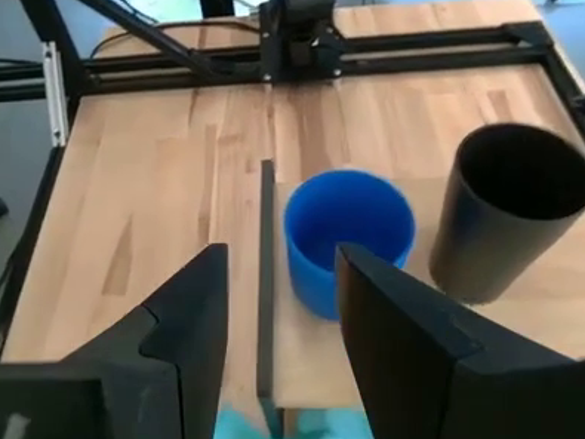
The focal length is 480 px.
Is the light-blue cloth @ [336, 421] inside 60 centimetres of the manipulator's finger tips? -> Yes.
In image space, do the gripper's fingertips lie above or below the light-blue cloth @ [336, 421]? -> Above.
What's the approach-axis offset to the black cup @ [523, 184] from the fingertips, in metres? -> Around 0.204 metres.
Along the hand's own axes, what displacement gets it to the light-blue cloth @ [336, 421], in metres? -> Right by 0.074 metres, down by 0.295 metres, forward by 0.228 metres.
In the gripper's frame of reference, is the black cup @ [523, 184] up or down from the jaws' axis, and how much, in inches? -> Down by 2.3 inches.
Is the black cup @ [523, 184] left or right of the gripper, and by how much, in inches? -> Right by 7.0 inches.
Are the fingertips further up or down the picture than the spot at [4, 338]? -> Up.
